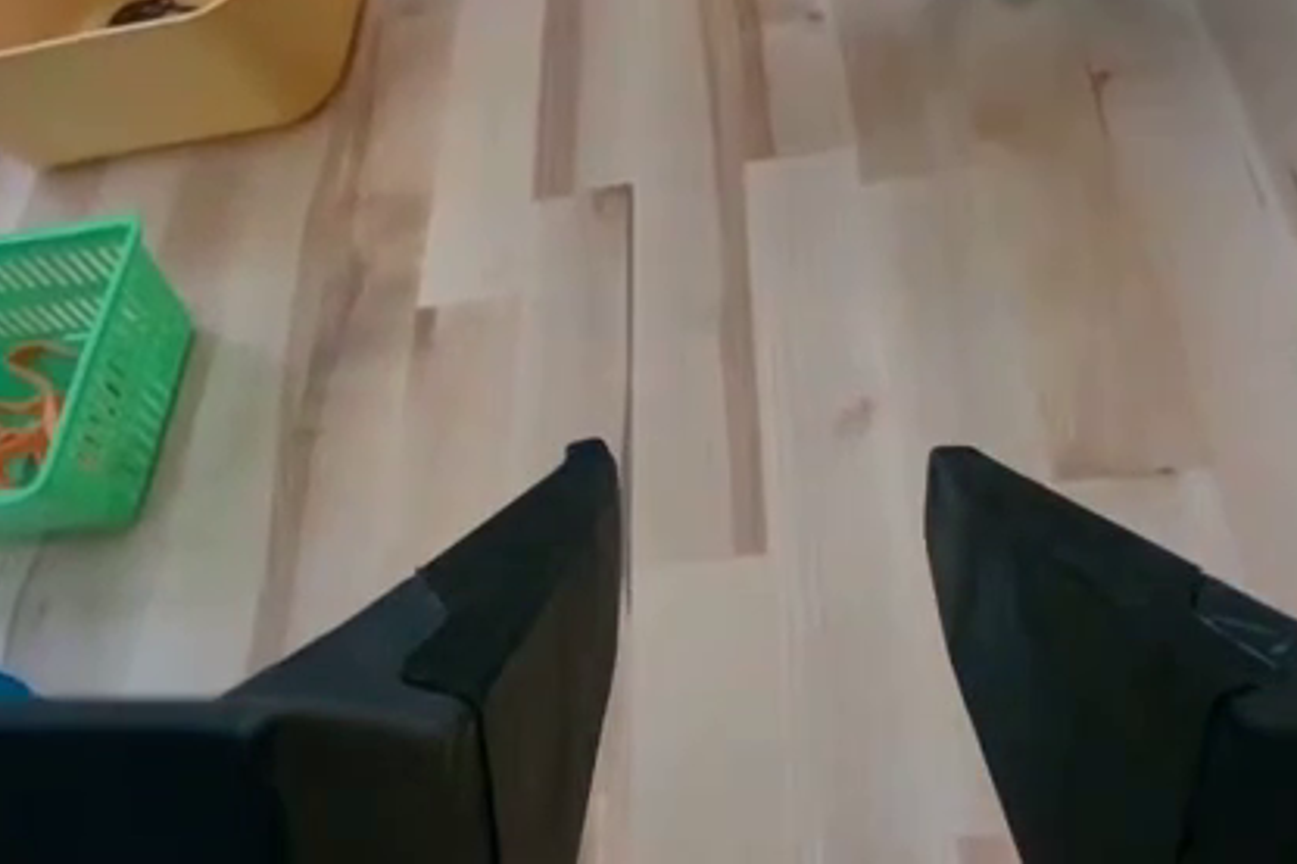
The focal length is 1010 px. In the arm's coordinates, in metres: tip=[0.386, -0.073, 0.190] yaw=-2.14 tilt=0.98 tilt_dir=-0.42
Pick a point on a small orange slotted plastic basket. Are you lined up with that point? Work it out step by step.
Small orange slotted plastic basket: pixel (70, 82)
Spot straight below the gripper: (885, 802)
Offset right in the image ≈ -0.306 m
Offset up in the image ≈ 0.277 m
Image right, in the arm's axes = (cos(yaw), sin(yaw)) = (cos(-2.14), sin(-2.14)) = (-0.539, -0.842)
Image up, in the arm's axes = (-sin(yaw), cos(yaw)) = (0.842, -0.539)
Move = offset right × image right + offset up × image up = -0.306 × (-0.539, -0.842) + 0.277 × (0.842, -0.539) = (0.398, 0.108) m
Goal = tip + move = (0.386, -0.073) + (0.398, 0.108) = (0.784, 0.035) m
Length of the move = √(0.398² + 0.108²) = 0.412 m
Lined up (within 0.02 m)? 0.412 ≥ 0.02, so no
